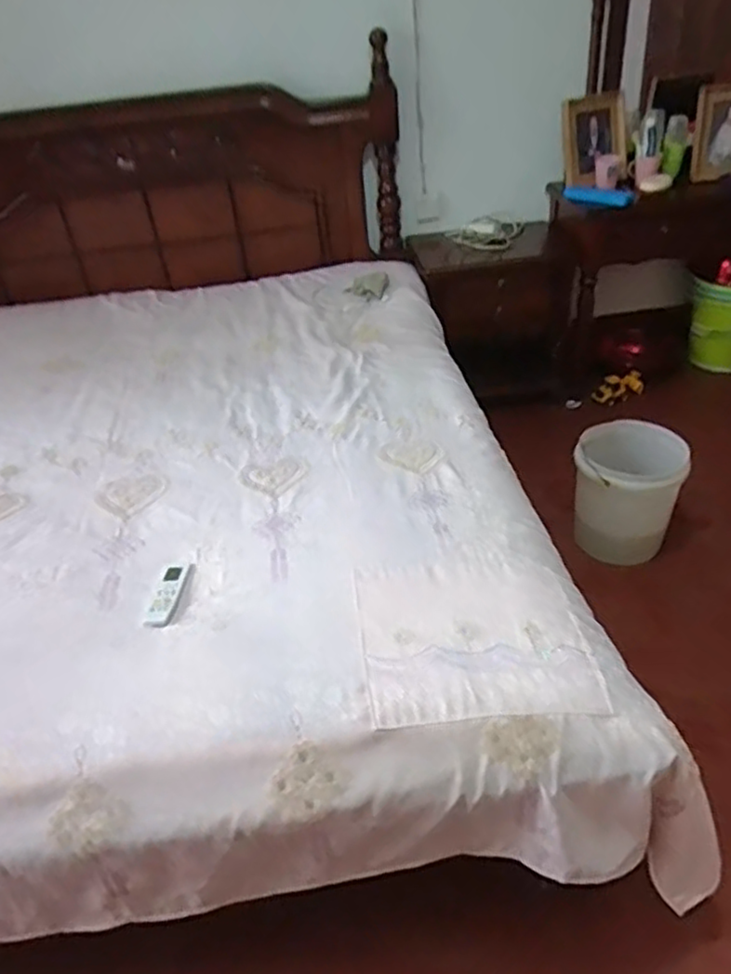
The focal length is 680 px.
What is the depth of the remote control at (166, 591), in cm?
123.9
